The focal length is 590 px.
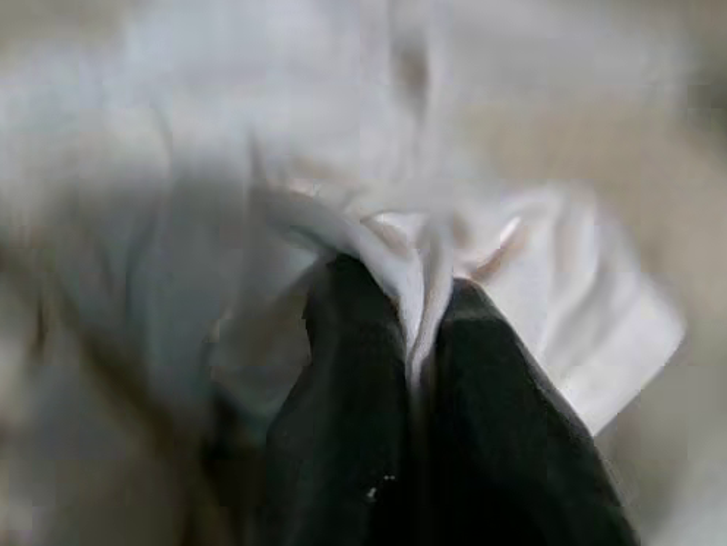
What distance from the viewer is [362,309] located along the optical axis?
7.3cm

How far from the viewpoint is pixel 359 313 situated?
0.235 ft

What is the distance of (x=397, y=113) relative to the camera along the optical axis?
0.222 m

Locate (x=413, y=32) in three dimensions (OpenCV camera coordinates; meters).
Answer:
(0.020, -0.097, 0.233)

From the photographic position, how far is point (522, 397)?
2.46 inches

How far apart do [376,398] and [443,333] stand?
0.043 feet

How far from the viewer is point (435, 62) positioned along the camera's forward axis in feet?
0.761

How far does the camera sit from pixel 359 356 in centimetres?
6.6

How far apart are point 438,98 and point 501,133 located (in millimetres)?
28

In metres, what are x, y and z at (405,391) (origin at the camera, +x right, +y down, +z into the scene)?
(0.005, 0.013, 0.065)

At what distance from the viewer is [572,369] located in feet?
0.370

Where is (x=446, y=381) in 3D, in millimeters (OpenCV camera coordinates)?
(9, 12, 66)

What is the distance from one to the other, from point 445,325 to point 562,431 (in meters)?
0.018

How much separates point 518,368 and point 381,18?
20.2 centimetres

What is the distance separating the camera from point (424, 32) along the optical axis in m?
0.234

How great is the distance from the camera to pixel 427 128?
224mm
